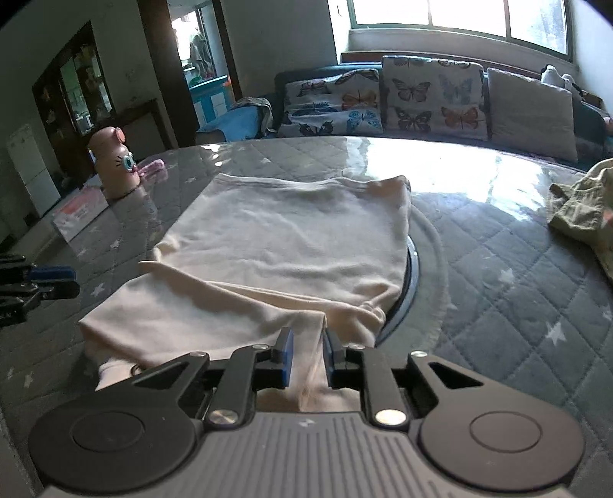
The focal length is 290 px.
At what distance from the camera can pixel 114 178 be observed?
47.0 centimetres

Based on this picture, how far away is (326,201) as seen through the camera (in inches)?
13.20

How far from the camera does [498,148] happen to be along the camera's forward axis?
119.1 cm

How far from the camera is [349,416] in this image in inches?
2.25

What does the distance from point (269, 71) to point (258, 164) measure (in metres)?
1.754

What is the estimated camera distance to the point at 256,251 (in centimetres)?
29.1

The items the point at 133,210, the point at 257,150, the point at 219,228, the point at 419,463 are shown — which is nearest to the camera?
the point at 419,463

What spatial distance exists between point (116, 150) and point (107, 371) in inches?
19.40

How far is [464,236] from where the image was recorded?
262mm

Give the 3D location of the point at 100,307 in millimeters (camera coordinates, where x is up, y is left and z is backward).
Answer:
(-39, 194, -214)

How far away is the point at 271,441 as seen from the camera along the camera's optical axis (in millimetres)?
50

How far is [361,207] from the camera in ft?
1.051

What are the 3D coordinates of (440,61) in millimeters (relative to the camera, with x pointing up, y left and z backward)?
(1146, -751, -1158)

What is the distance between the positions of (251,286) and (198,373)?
183 mm

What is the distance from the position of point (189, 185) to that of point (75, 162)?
13.474 feet

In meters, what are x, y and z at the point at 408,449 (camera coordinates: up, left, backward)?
(-0.037, -0.021, -0.046)

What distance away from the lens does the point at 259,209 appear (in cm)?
35.2

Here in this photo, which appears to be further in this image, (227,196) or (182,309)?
(227,196)

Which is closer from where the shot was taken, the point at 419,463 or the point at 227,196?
the point at 419,463

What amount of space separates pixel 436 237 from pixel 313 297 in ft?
0.472

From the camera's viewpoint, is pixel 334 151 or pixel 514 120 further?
pixel 514 120

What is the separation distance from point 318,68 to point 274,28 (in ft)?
1.576

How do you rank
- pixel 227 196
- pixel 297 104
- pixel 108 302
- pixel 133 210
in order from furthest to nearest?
pixel 297 104 → pixel 133 210 → pixel 227 196 → pixel 108 302
